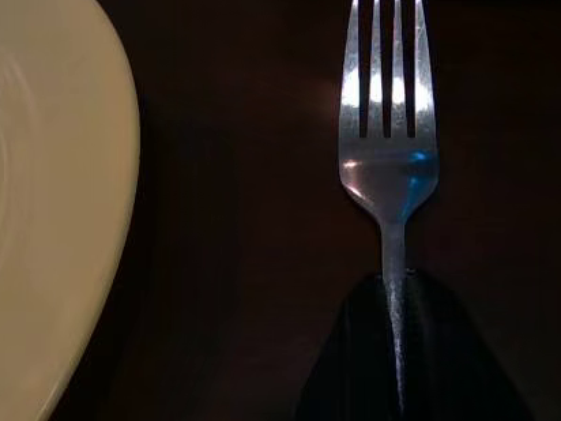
camera-to-spot at pixel x=89, y=120 distance:
12 centimetres
the spot at pixel x=505, y=245 distance from viewpoint:
11 centimetres
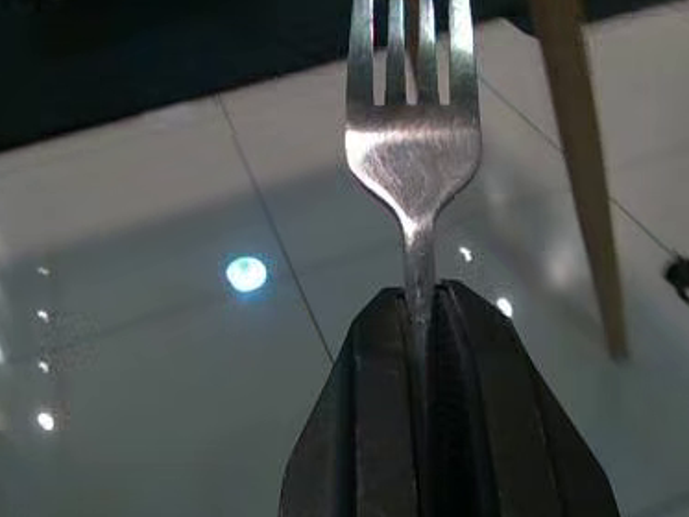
camera-to-silver fork located at x=414, y=150 distance:
12 centimetres
the spot at pixel x=374, y=156 distance from viewpoint:
12 centimetres
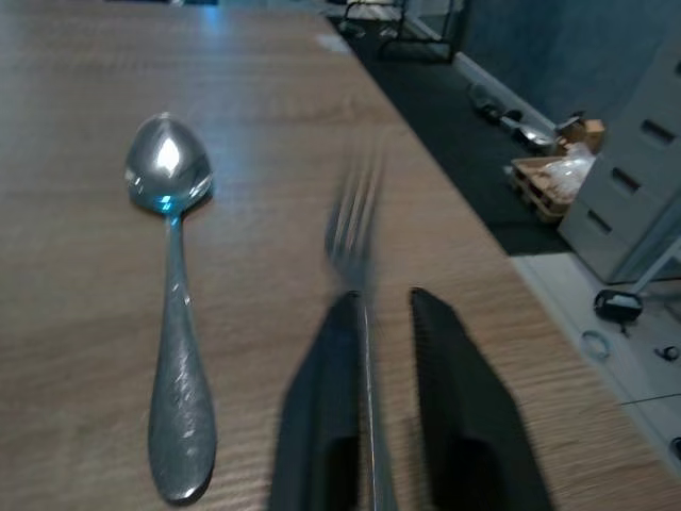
camera-to-spot at pixel x=194, y=212 distance:
20 centimetres
the fork located at x=358, y=229 distance from viewpoint:
21 centimetres
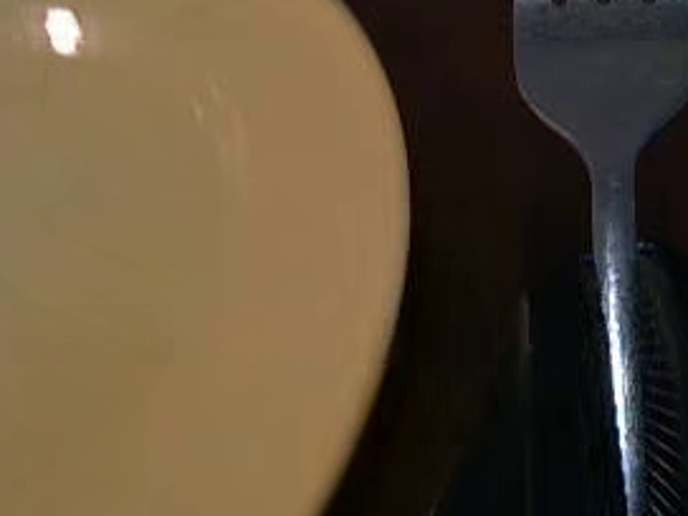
camera-to-spot at pixel x=466, y=486 distance:
8 centimetres
the spot at pixel x=67, y=203 distance from viewpoint:
20 centimetres
